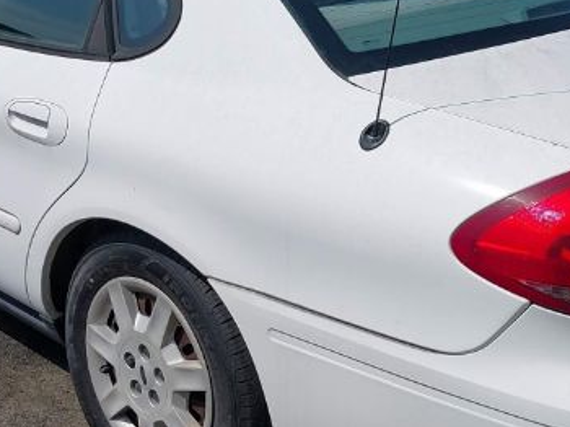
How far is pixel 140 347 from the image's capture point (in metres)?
2.85

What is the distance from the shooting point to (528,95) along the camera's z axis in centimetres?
240

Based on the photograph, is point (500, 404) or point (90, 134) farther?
point (90, 134)

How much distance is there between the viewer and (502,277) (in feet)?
7.10

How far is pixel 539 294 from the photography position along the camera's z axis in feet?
7.07

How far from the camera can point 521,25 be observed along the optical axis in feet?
9.33

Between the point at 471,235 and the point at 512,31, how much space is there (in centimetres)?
81

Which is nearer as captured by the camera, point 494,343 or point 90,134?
point 494,343

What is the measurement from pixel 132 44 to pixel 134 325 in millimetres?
674

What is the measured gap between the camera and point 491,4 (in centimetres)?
296

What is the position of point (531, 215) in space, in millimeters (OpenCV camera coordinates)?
(452, 4, 2142)

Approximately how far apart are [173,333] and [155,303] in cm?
8

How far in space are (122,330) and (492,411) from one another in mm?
1041

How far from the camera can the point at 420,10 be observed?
2.81 m

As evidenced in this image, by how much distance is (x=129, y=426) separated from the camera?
2.99 metres

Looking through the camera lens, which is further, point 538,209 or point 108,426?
point 108,426

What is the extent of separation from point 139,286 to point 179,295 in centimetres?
16

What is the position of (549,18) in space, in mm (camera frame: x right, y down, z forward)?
(668, -491, 2914)

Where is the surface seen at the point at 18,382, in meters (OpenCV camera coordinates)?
(-0.80, 0.50, 3.55)

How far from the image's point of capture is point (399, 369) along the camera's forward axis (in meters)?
2.29

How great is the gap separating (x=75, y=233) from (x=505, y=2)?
1.25 meters
